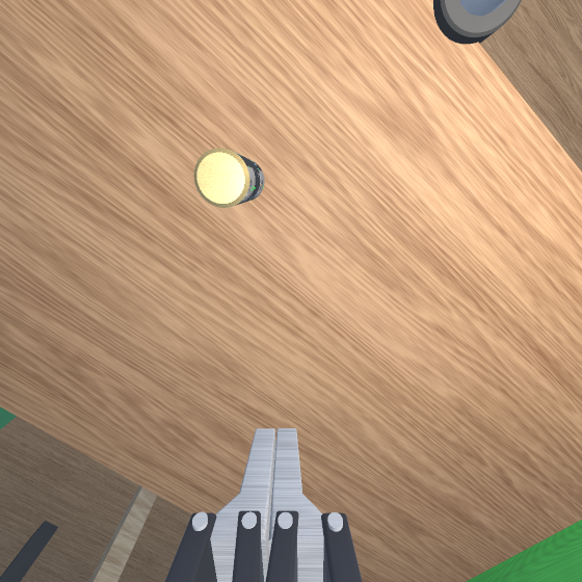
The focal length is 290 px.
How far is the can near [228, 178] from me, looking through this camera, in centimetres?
27.5 cm
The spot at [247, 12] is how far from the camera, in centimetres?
33.9 cm
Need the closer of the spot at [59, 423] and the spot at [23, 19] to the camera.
the spot at [23, 19]
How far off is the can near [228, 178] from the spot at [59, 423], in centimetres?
59.1 cm
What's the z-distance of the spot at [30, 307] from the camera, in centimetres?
47.5 cm
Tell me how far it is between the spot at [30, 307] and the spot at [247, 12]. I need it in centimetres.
52.5 cm
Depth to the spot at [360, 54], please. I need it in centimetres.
35.0 cm
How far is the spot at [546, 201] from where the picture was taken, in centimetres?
40.0 cm
